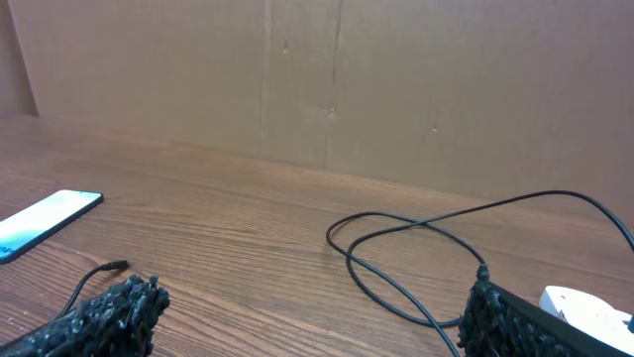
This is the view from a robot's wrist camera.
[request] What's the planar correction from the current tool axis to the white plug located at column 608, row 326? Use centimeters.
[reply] 24.1 cm to the right, then 15.0 cm down
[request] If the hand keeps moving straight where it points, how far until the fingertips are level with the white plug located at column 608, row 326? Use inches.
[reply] 4.6 in
